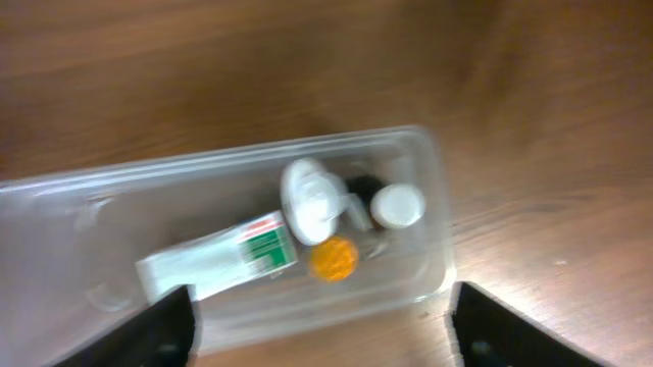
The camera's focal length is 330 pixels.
Ignoring sideways offset, the container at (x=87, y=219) is ahead of the fingertips along the gripper's pointing direction by 18.7 cm.
Centering the tool tip on the container calls for a sideways translation of 22.2 cm left.
